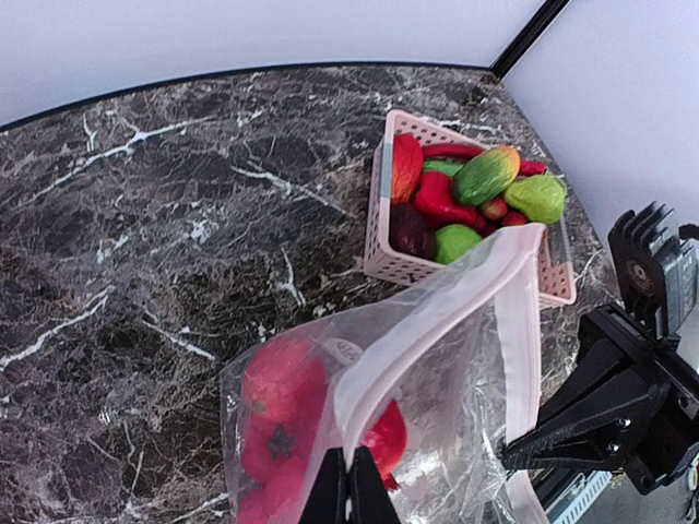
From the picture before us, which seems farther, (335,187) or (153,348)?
(335,187)

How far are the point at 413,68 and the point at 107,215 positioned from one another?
582mm

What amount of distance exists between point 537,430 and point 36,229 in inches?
19.29

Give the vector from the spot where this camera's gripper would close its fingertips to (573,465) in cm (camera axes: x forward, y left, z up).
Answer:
(5.6, -11.9, -5.1)

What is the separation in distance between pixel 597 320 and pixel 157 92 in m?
0.554

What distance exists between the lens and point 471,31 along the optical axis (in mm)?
638

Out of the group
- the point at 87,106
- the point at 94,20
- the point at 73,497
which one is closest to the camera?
the point at 73,497

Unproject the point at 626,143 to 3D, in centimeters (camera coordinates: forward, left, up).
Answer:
(58.4, -58.6, 24.5)

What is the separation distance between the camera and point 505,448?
15.4cm

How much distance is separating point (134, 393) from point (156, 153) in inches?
11.11

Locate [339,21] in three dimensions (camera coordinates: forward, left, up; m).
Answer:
(0.517, 0.001, 0.389)

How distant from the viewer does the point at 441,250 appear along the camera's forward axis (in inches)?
16.39

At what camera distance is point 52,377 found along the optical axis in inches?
11.30

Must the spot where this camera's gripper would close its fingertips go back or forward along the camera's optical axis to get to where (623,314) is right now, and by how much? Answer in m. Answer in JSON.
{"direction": "forward", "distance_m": 0.077}

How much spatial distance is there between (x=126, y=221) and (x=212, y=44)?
11.48 inches

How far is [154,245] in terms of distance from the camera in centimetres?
37.3

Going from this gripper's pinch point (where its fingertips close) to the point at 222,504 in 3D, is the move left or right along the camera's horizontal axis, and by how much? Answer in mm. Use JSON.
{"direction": "left", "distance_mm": 116}

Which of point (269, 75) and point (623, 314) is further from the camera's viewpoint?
point (269, 75)

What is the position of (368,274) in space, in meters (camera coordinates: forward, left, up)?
(0.434, -0.033, -0.013)

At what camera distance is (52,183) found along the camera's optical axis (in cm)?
35.4

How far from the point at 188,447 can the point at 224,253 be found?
0.677 ft

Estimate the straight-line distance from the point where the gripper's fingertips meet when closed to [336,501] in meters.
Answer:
0.027

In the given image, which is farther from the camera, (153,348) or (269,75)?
(269,75)

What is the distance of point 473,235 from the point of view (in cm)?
42.2

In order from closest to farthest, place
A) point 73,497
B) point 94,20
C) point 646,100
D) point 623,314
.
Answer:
point 623,314
point 73,497
point 94,20
point 646,100

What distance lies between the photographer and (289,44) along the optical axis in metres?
0.525

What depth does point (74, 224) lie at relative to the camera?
0.349m
